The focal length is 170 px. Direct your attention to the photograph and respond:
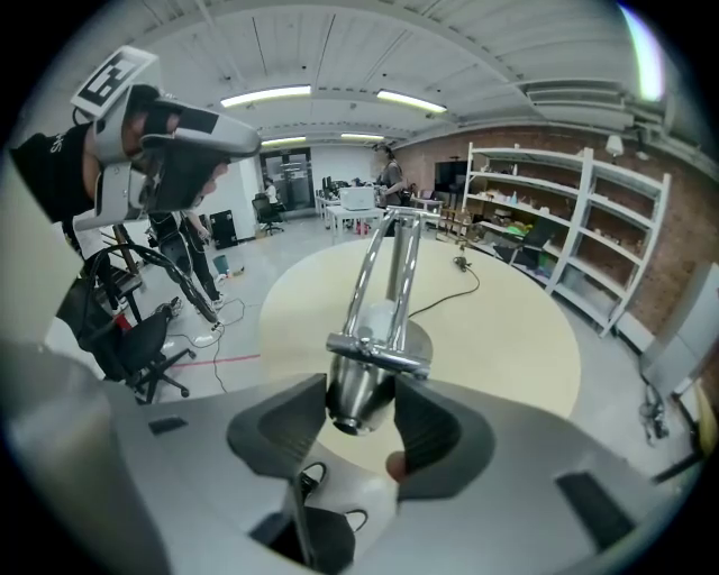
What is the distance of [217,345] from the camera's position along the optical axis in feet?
3.813

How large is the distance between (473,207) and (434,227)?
4.150ft

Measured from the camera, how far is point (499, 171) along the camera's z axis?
2174mm

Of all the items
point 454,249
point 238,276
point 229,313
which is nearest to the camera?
point 454,249

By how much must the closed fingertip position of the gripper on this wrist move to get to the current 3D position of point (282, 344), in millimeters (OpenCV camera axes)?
(-150, 58, 213)

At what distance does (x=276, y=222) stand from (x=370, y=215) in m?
4.030

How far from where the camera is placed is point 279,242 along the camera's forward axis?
3421mm

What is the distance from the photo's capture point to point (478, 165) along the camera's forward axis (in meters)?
2.494

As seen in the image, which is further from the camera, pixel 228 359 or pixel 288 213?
pixel 288 213

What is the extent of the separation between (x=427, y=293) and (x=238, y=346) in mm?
1466

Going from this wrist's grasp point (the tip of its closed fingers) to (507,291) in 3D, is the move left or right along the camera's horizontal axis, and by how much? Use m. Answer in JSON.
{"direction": "right", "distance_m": 0.496}

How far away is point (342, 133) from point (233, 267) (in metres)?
4.161

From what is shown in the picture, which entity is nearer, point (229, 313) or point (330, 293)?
point (330, 293)

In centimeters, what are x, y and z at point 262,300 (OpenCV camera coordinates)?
(-107.3, 11.7, 171.8)

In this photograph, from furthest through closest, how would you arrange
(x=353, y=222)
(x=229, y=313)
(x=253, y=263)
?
(x=353, y=222) > (x=253, y=263) > (x=229, y=313)

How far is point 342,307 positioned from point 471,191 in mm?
3943

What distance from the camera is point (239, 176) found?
2.927m

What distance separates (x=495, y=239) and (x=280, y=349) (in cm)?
350.9

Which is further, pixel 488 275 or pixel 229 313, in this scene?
pixel 229 313

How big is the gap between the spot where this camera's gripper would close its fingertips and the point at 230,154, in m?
0.223

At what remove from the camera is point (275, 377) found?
0.255m

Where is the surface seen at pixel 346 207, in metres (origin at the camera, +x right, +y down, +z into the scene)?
(-0.153, -0.968, 1.862)

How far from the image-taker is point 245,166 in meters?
3.105

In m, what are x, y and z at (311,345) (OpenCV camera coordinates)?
(-0.094, 0.109, 0.318)

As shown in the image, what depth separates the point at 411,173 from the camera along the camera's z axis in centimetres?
458.6

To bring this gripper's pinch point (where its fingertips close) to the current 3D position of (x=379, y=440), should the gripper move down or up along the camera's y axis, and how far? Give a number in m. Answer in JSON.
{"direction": "down", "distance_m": 0.144}

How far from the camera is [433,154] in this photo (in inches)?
141.02
